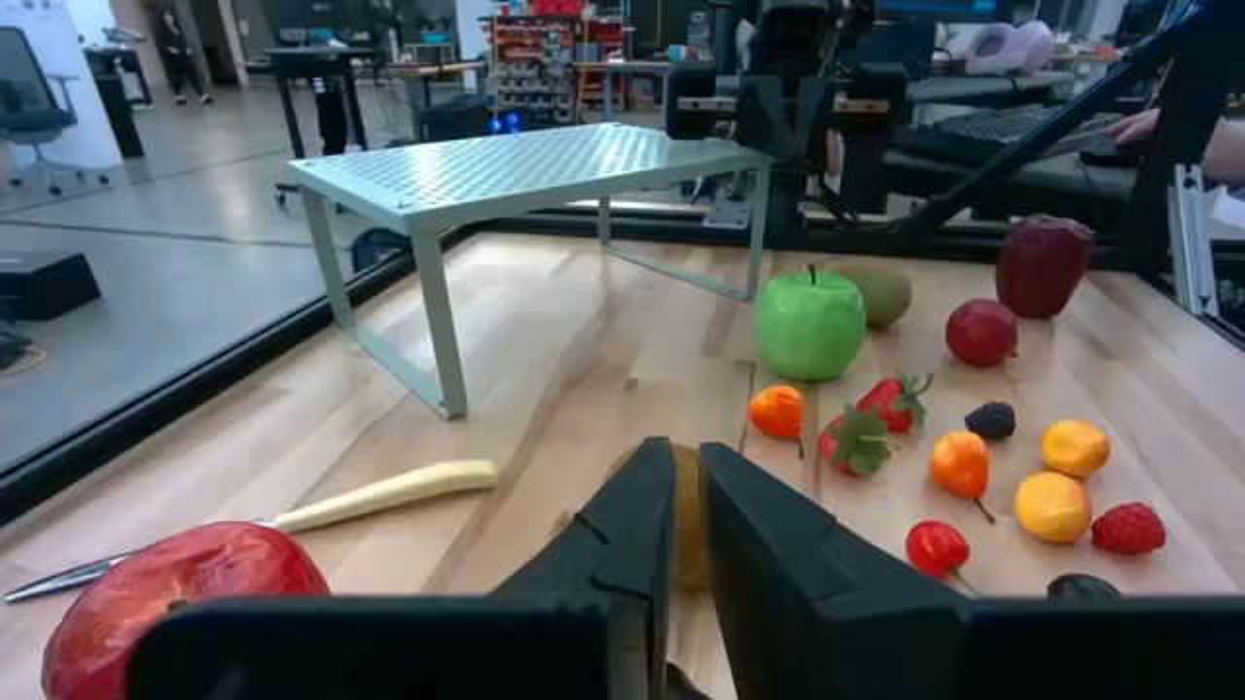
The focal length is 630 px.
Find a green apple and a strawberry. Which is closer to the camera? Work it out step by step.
Green apple: at (810, 308), depth ~ 34.3 cm
Strawberry: at (1131, 533), depth ~ 23.7 cm
Comparison: 23.7 < 34.3
Closer: strawberry
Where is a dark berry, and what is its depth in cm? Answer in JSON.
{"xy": [993, 420], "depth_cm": 29.9}
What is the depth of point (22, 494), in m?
0.31
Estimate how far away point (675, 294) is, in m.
0.46
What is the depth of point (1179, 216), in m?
0.51
